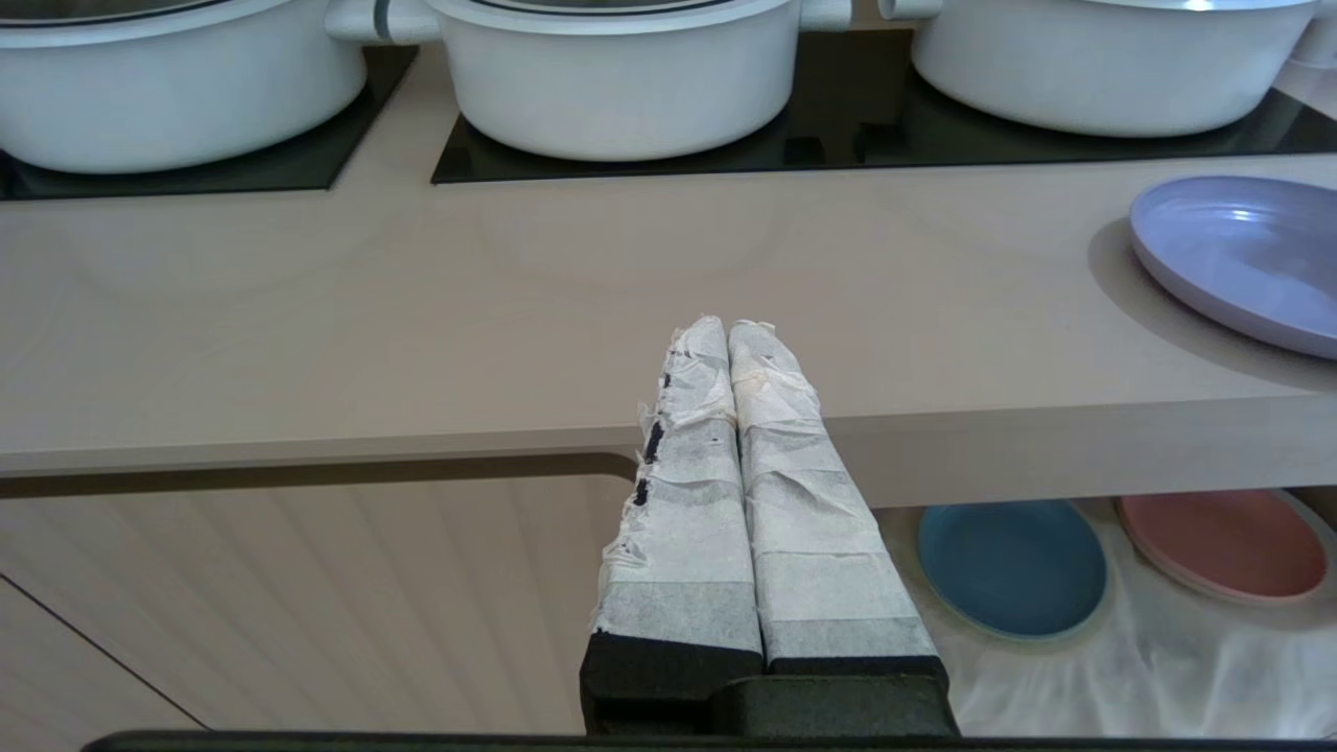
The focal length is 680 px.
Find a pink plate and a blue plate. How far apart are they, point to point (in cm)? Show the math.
Pink plate: pixel (1227, 539), depth ≈ 76.0 cm
Blue plate: pixel (1009, 555), depth ≈ 76.0 cm
Difference across the image ≈ 24.9 cm
Depth difference = 76.0 − 76.0 = 0.0 cm
Total distance = √(difference across the image² + depth difference²) = √(24.9² + 0.0²) = 24.9 cm
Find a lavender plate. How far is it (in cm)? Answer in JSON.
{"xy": [1233, 233], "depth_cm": 47.9}
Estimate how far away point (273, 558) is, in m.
0.421
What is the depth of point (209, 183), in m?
0.553
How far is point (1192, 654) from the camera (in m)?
0.693
